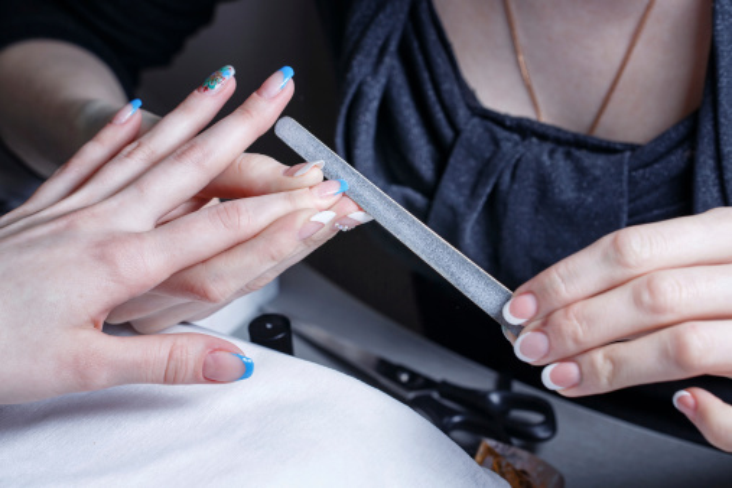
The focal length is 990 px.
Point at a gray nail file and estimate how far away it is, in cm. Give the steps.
Position in the image: (402, 224)
Opposite edges: (280, 120), (520, 328)
Span in the image = sqrt((520 - 280)^2 + (328 - 120)^2) = 318 px
Physical span: about 13.6 cm
Distance from the camera = focal length * physical span / span in the image = 990 * 13.6 / 318 = 42.3 cm
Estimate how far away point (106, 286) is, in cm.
42.3
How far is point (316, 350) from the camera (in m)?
0.518
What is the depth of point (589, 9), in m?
0.568
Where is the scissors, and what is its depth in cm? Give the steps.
Position in the image: (443, 394)
Opposite edges: (293, 328), (553, 435)
Span in the image = sqrt((553 - 293)^2 + (435 - 328)^2) = 281 px
Physical span: about 14.4 cm
Distance from the camera = focal length * physical span / span in the image = 990 * 14.4 / 281 = 50.7 cm
